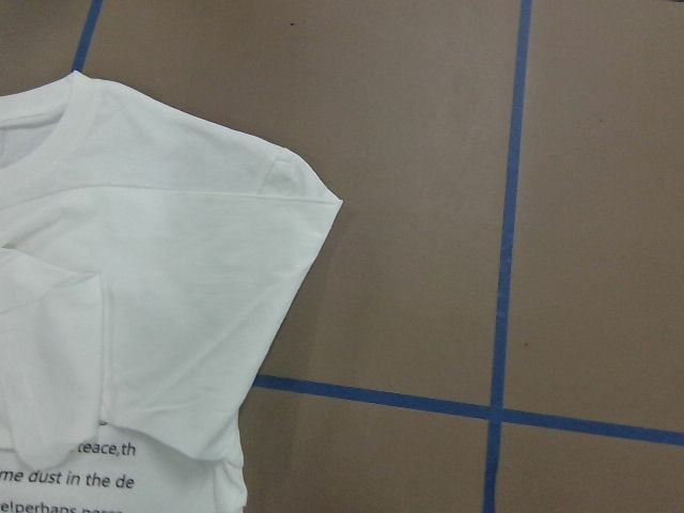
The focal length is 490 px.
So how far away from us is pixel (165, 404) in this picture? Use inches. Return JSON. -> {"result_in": 14.7}
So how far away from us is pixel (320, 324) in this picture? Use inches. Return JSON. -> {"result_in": 15.8}
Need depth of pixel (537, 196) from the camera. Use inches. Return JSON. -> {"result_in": 16.8}
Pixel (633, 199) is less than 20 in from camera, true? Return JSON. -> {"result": true}
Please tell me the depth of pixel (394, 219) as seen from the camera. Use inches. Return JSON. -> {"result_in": 16.6}
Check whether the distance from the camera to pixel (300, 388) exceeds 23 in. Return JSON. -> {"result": false}
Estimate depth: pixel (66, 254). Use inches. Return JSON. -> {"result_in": 16.0}
